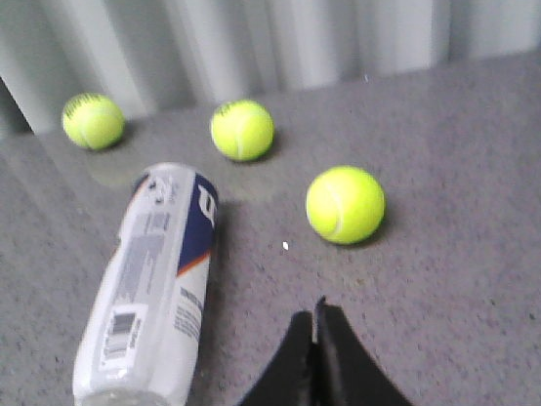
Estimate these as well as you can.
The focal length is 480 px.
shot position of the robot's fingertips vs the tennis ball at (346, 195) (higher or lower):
lower
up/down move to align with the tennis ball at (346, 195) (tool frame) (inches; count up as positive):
-2.0
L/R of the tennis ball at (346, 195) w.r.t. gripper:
right
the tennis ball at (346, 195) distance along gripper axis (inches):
10.6
